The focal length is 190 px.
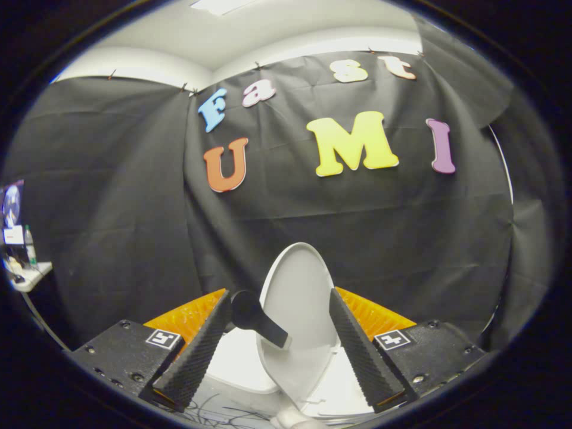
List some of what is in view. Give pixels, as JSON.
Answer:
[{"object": "dark handle", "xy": [257, 322]}, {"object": "bottle", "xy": [29, 244]}, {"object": "toilet lid", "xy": [298, 310]}]

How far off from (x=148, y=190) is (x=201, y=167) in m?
0.376

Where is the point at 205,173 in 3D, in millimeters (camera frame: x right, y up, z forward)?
(-503, 300, 1110)

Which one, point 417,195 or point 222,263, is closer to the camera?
point 417,195

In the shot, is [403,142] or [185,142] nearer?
[403,142]

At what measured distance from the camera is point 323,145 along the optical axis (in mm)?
859

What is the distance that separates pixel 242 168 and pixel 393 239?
2.934ft

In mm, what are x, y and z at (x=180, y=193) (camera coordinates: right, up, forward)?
(-660, 154, 1066)

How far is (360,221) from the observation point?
2.830ft

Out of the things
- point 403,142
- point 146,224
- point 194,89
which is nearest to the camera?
point 403,142

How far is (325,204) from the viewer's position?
0.910 meters

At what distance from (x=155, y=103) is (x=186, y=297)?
1.466 meters

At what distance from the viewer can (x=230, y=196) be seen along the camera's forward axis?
108.2cm

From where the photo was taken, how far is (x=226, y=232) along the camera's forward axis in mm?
1096

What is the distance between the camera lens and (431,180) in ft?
2.299

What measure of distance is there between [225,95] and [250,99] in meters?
0.234

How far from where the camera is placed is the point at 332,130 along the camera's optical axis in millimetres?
828

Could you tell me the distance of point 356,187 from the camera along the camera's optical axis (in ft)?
2.772
